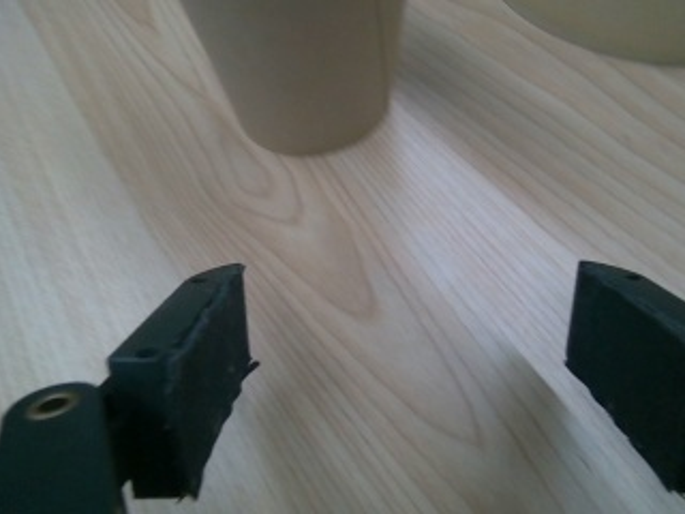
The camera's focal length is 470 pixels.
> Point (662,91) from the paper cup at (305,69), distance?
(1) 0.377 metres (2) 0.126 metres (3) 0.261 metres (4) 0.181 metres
2
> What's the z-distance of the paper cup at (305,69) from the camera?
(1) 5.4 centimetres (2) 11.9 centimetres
2
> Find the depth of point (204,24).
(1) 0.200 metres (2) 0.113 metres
2
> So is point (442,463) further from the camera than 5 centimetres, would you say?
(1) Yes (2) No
1
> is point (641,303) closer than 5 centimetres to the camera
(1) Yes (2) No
2
